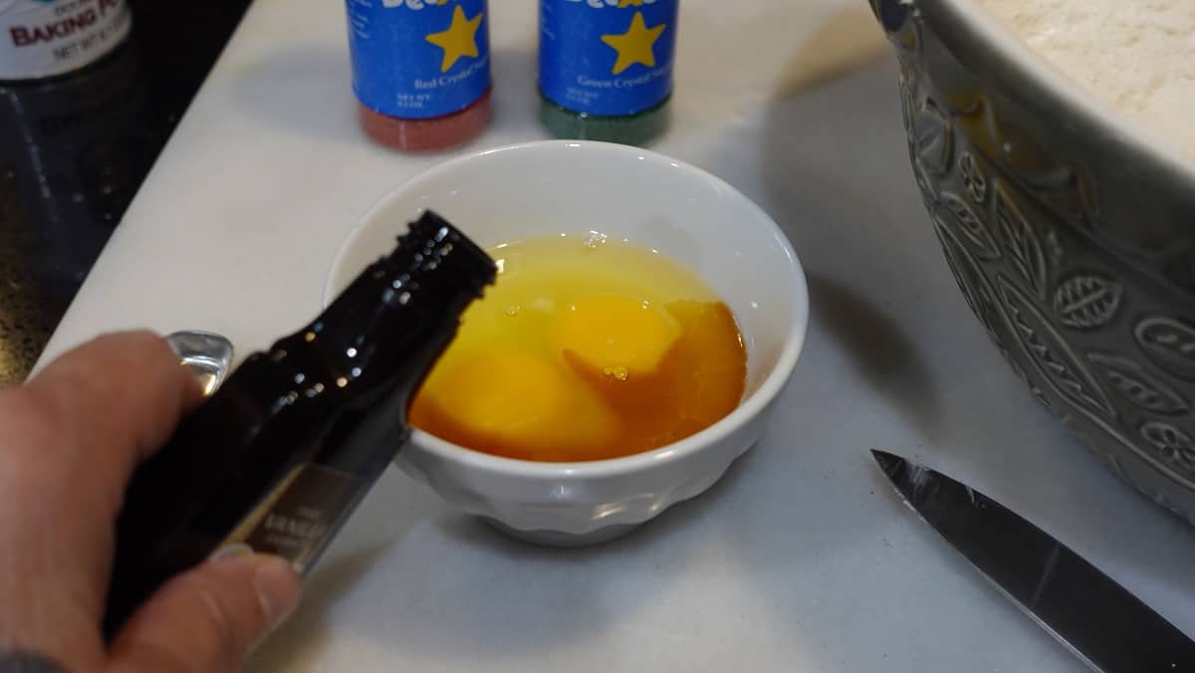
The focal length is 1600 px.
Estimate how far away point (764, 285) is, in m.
0.402
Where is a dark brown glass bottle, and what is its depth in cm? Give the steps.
Location: (298, 424)
Edges: (104, 625), (480, 249)
Apparent size = √((480 − 104)² + (625 − 249)²) = 532 px
Real size ≈ 10.4 cm
Distance from the camera = focal length × real size / apparent size = 1600 × 10.4 / 532 = 31.3 cm
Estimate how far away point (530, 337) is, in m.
0.413
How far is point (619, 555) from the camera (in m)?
0.389
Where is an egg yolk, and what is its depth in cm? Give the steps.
Location: (516, 408)
Edges: (420, 396), (616, 424)
Apparent size = √((616 − 420)² + (424 − 396)²) = 198 px
Real size ≈ 4.8 cm
Distance from the camera = focal length × real size / apparent size = 1600 × 4.8 / 198 = 38.8 cm
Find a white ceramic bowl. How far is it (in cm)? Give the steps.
Location: (632, 216)
Edges: (582, 144), (628, 529)
Apparent size = √((628 − 582)² + (529 − 144)²) = 388 px
Real size ≈ 9.7 cm
Distance from the camera = focal length × real size / apparent size = 1600 × 9.7 / 388 = 40.0 cm
